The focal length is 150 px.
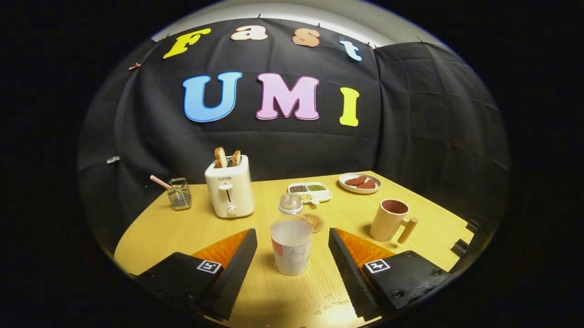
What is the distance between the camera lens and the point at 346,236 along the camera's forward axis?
0.386 ft

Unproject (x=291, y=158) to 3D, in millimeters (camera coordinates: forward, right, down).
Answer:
(834, -24, -73)

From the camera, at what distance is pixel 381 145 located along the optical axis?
106.6cm

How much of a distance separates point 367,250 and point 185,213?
0.524 meters

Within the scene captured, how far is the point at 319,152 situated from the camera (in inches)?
34.65

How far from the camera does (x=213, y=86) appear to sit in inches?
22.60

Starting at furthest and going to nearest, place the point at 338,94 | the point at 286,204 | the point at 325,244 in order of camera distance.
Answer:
the point at 338,94
the point at 325,244
the point at 286,204

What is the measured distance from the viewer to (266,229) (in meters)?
0.359

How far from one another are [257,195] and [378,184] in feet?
1.751

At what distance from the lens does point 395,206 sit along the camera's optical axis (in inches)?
12.48

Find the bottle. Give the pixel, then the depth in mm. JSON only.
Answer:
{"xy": [291, 241], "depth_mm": 176}

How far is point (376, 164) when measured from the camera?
3.691 feet

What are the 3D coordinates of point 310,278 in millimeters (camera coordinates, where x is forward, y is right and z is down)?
(207, 27, 232)

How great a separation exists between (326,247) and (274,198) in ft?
0.985

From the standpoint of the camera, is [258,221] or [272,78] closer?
[258,221]

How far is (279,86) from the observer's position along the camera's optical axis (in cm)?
68.8

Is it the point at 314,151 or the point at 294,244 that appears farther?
the point at 314,151

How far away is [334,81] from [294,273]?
107.9cm
